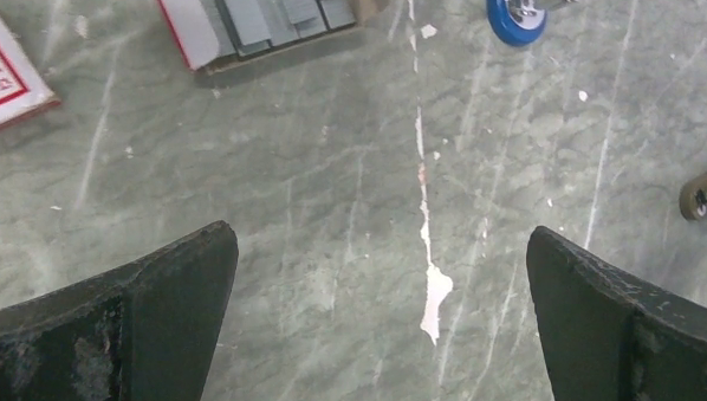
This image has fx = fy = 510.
What's the depth to the spot at pixel (549, 211)?
approx. 11.1 inches
What's the depth to the spot at pixel (691, 239)?
approx. 13.5 inches
What's the depth to the spot at pixel (49, 168)?
approx. 7.1 inches
What's the depth to the spot at pixel (338, 79)?
approx. 8.8 inches
What's the depth to the spot at pixel (611, 6)?
approx. 11.7 inches
